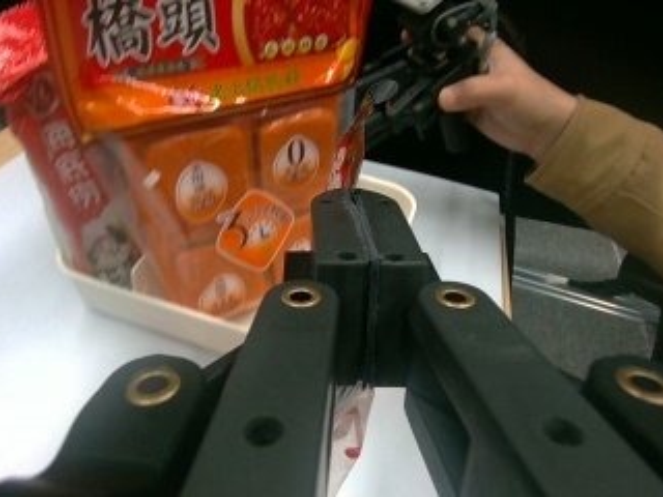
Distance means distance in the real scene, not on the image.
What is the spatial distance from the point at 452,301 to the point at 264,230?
240 mm

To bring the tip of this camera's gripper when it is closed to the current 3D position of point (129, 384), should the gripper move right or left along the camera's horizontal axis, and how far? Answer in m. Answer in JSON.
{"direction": "left", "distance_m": 0.029}

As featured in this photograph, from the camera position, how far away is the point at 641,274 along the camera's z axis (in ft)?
1.474

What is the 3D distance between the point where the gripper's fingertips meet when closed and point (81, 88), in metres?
0.177

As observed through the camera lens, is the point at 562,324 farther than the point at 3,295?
Yes

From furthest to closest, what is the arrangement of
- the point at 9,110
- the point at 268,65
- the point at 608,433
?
the point at 268,65 > the point at 9,110 > the point at 608,433

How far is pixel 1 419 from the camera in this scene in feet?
0.888

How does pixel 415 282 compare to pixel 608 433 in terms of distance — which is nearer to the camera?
pixel 608 433

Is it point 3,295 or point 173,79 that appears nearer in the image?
point 173,79

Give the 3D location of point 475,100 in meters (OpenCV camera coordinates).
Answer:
(0.114, -0.118, 0.359)

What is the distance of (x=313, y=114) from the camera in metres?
0.292

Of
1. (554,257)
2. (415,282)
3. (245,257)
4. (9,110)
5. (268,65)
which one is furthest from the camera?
(554,257)

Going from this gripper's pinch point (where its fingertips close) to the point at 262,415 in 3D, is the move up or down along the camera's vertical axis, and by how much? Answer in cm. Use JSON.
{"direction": "down", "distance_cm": 2.5}

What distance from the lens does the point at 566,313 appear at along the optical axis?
1.442 meters

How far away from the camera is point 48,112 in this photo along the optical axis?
241 millimetres

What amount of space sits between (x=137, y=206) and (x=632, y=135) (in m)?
0.401

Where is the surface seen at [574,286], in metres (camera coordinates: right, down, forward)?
(0.809, 0.128, 1.508)

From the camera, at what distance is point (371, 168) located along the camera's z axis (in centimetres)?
53.4

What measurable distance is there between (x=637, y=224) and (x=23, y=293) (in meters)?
0.517

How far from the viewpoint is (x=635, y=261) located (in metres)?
0.459

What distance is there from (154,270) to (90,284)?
0.049 metres

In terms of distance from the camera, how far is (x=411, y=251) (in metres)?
0.094

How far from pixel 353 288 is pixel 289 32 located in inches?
8.54

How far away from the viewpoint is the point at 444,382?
6.8 centimetres

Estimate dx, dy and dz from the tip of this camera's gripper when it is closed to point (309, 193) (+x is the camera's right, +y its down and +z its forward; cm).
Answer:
(-1.8, -3.4, 21.2)

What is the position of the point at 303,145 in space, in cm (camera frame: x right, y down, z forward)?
(-1.9, -6.8, 29.6)
